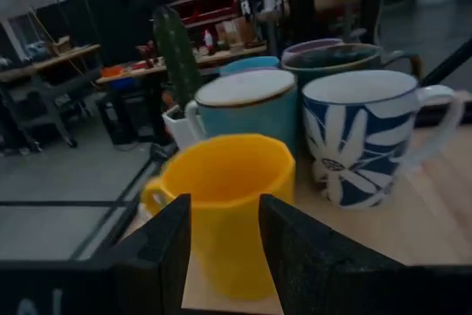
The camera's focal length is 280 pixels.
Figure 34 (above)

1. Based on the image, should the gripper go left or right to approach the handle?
Right.
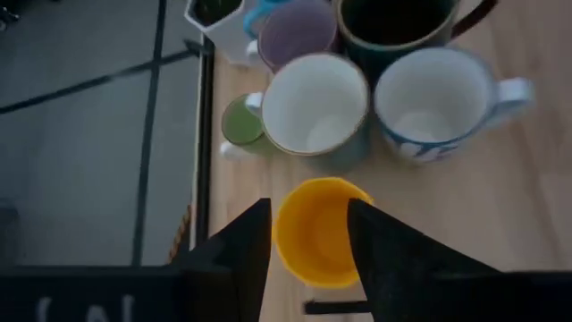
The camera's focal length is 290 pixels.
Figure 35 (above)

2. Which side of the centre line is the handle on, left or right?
Right.
